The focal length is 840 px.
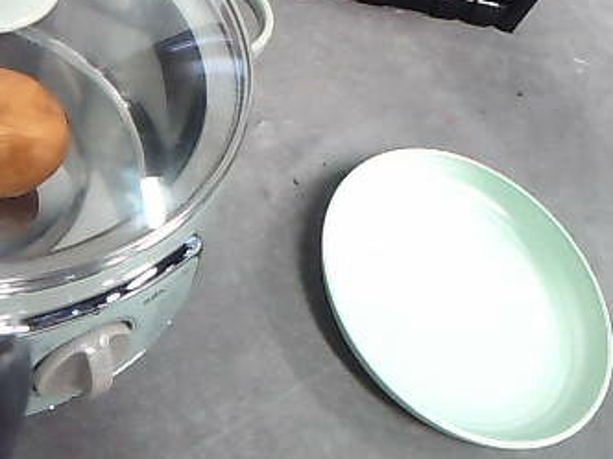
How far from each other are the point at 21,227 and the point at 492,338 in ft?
0.954

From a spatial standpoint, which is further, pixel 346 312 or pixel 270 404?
pixel 346 312

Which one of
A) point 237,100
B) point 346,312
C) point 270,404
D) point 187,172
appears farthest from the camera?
point 346,312

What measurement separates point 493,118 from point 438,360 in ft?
0.783

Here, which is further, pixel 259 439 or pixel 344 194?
pixel 344 194

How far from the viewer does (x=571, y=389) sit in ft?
1.739

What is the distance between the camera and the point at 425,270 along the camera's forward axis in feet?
1.777

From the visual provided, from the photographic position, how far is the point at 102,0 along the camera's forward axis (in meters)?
0.415

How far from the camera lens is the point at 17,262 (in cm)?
28.5

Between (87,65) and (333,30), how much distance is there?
24.5 cm

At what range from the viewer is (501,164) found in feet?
2.069

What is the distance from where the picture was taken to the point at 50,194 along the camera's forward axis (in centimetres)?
41.5

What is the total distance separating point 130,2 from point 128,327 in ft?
0.561

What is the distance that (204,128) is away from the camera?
357 mm

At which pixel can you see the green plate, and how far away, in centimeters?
[466,292], 54.5 centimeters

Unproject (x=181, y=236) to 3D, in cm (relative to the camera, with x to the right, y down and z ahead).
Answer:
(-4.8, 0.3, 32.7)

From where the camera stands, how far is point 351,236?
1.739ft

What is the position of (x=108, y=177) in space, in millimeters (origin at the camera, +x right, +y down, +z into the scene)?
(-101, -27, 433)
